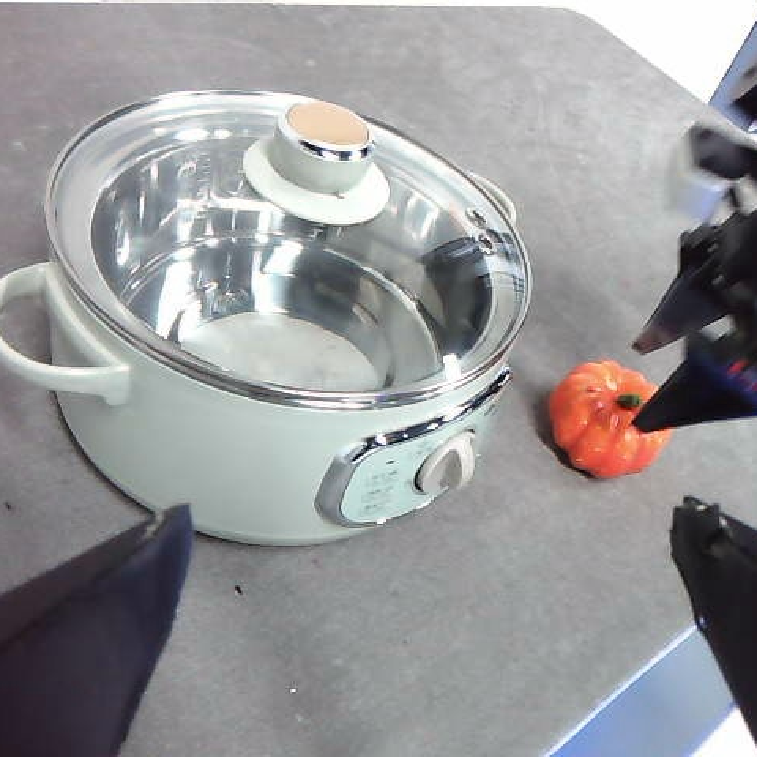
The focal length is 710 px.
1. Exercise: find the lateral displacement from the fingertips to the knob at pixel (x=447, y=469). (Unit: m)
0.006 m to the right.
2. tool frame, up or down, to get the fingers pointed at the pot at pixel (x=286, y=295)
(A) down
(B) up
A
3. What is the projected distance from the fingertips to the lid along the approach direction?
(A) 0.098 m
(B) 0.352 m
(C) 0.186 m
B
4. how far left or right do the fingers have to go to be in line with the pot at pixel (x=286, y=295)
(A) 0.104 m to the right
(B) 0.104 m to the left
B
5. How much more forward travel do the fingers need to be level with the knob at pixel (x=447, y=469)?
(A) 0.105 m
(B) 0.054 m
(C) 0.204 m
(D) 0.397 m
C
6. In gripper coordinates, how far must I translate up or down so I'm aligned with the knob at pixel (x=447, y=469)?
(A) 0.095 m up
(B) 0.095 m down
B
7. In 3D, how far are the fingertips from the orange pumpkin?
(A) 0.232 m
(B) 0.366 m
B
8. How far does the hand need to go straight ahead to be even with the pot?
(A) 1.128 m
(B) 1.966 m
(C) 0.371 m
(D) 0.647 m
C
